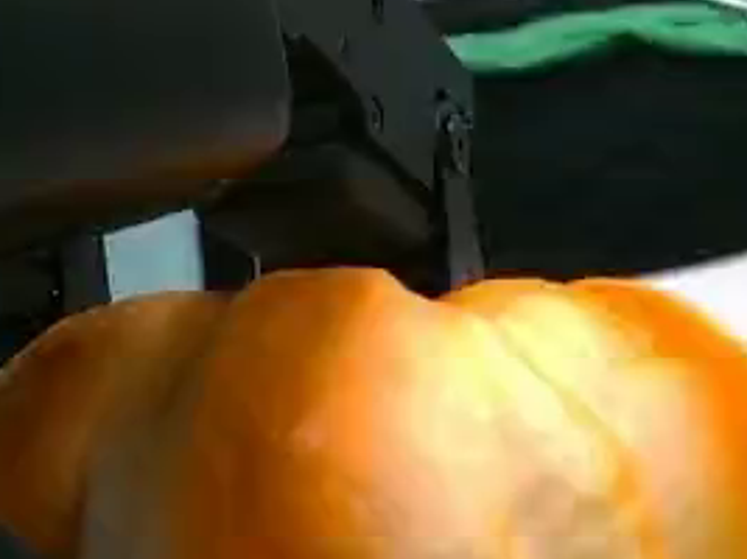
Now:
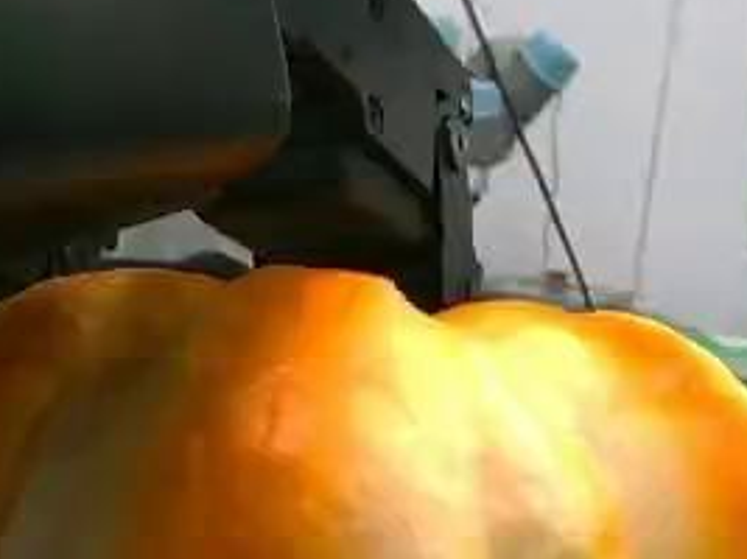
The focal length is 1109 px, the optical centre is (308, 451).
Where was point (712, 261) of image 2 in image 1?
out of view
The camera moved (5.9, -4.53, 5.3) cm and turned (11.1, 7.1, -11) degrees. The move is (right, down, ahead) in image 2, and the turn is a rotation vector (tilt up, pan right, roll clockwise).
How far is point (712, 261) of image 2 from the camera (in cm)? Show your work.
Match in image 1: out of view, so can't triangulate
Estimated depth: about 207.5 cm
